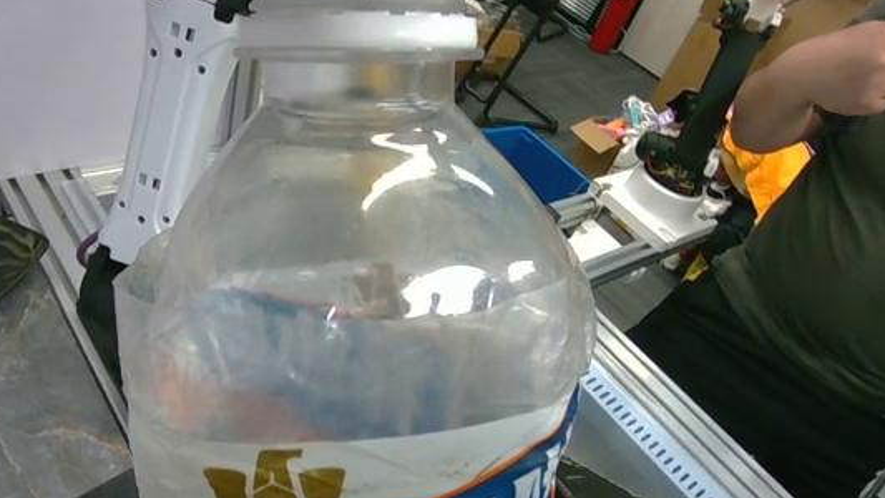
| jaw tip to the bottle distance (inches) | 3 |
